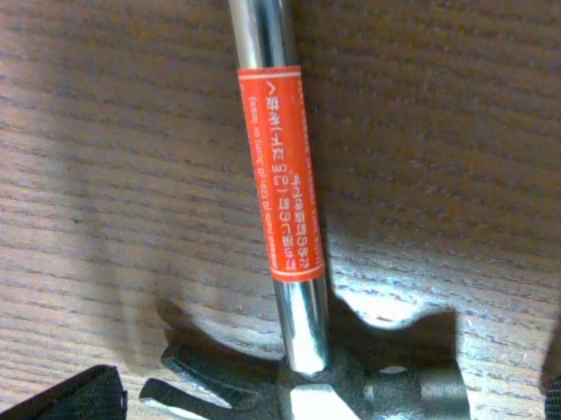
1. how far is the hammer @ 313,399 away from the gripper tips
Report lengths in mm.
11 mm
